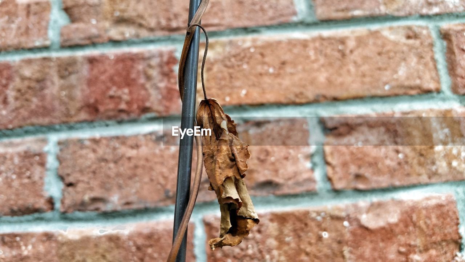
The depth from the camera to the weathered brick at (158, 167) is 0.35 m.
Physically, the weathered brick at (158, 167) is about 0.19 m in length.
